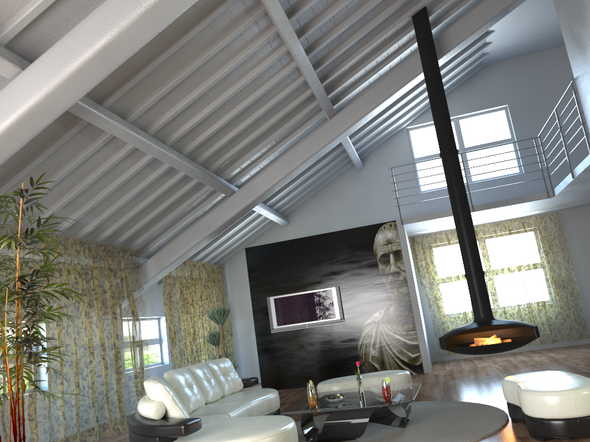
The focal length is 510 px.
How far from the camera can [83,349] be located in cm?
1022

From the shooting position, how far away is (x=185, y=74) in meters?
5.38

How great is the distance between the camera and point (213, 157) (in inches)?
289

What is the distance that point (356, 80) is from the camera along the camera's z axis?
794 centimetres

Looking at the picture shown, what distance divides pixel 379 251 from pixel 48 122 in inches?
240

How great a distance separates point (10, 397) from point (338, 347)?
19.3ft

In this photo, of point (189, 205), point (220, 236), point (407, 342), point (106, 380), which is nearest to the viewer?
point (189, 205)

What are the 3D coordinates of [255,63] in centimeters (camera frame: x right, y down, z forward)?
(-47, -187, 603)

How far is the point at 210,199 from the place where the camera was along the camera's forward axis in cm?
836

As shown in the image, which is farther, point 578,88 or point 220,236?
point 220,236

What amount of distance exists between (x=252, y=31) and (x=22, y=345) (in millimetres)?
3790

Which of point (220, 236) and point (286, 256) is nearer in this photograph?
point (286, 256)

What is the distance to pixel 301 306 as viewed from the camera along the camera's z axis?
907 cm

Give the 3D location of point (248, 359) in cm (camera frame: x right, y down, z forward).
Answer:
(-101, 297, 1094)

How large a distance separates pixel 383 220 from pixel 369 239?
1.78m

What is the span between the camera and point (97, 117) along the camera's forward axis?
15.9ft

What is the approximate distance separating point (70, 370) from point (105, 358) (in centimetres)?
382

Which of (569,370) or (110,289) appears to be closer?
(569,370)

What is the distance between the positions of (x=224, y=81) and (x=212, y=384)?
342 cm

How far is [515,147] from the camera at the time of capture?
10.3 metres

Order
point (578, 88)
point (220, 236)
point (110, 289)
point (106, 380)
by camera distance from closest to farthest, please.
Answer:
point (578, 88) < point (220, 236) < point (106, 380) < point (110, 289)

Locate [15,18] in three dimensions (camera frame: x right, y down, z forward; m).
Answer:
(-2.08, -1.51, 3.80)

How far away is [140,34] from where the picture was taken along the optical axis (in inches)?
153
